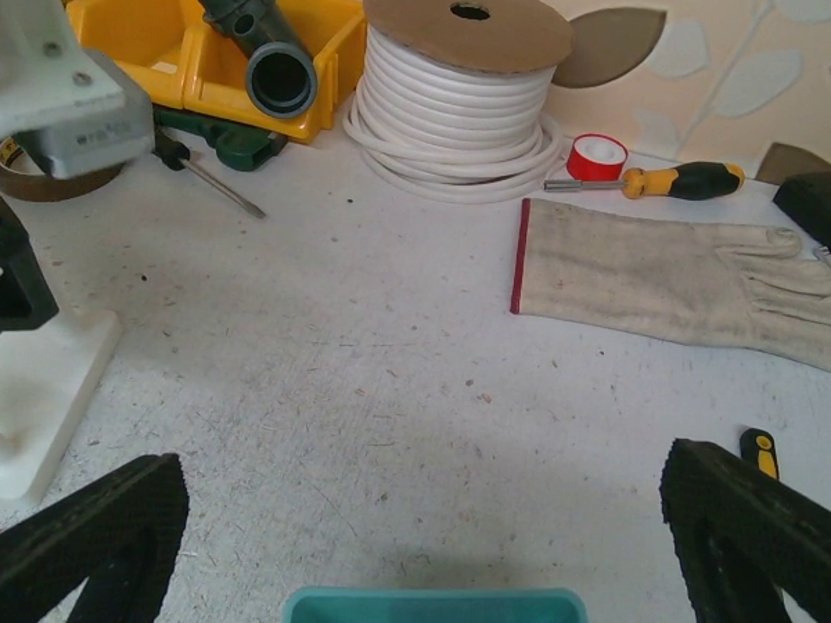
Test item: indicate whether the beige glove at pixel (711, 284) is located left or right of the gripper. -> right
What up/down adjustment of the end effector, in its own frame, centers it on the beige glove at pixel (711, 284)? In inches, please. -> down by 3.8
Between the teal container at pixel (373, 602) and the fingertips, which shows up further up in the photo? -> the fingertips
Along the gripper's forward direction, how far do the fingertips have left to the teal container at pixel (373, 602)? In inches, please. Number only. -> 2.0
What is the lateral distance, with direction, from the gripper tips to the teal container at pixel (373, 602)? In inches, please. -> left by 0.6
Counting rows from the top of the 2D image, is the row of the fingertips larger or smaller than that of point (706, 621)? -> smaller
